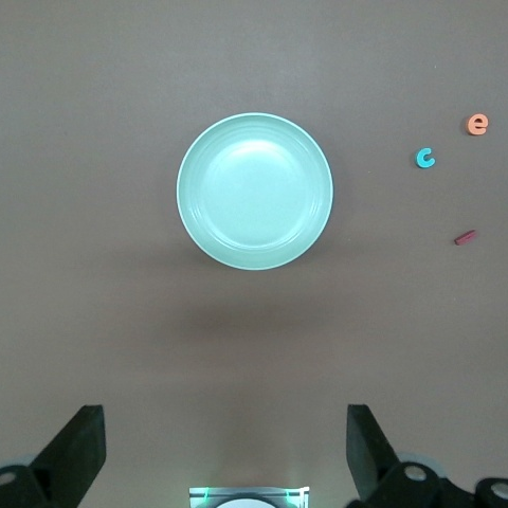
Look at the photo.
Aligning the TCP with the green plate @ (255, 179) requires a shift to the right.
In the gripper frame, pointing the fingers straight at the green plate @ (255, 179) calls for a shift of 13 mm to the right and 132 mm up.
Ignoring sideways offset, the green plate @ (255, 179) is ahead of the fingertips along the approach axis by 382 mm.
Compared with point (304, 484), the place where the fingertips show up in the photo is higher.
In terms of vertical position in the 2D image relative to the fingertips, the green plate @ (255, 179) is further up.
